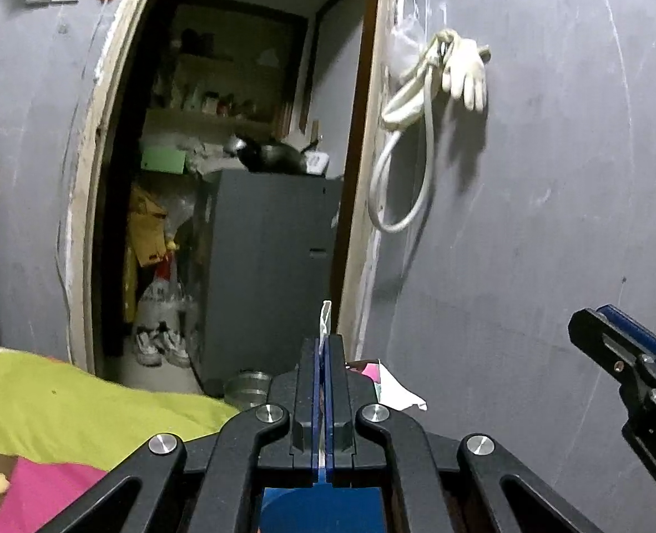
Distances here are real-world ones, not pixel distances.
straight-line distance the point at (129, 258) to the point at (266, 206) = 801 mm.
depth at the point at (192, 420) = 270 mm.
the point at (266, 206) compared to the point at (267, 96), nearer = The point at (266, 206).
distance the point at (361, 23) to the point at (206, 252) = 1235 mm.
depth reading for the point at (129, 258) = 1416 mm.
